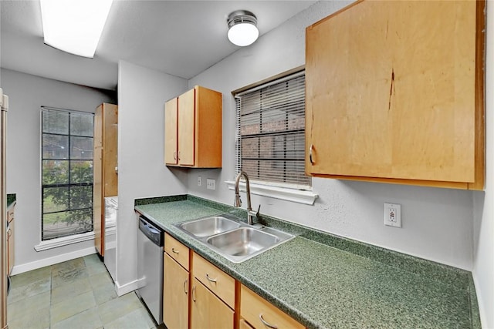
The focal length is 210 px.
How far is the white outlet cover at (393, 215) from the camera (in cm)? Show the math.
Endpoints: (392, 203), (392, 226)
Physical size ≈ 12.0 cm
Size in pixels = 226 − 203 = 23 px
Depth = focal length × physical size ÷ size in pixels = 210 × 12.0 ÷ 23 = 109.6 cm
